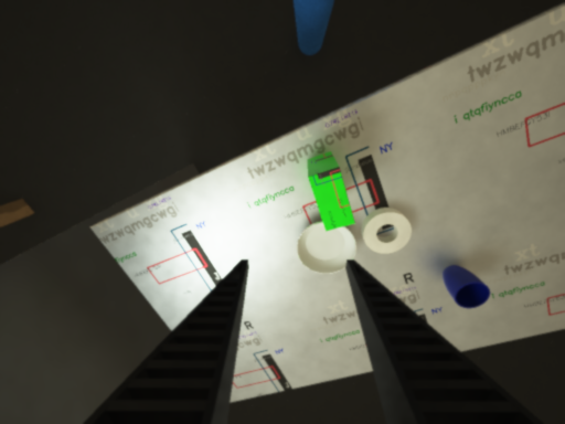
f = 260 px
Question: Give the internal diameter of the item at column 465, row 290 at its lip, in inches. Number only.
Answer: 1.8

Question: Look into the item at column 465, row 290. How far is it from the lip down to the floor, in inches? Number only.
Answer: 2.1

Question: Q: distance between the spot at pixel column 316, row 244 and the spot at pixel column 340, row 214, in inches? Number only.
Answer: 5.4

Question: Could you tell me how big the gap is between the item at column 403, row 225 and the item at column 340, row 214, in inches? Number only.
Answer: 2.0

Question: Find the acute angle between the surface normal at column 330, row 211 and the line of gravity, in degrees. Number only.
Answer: 0

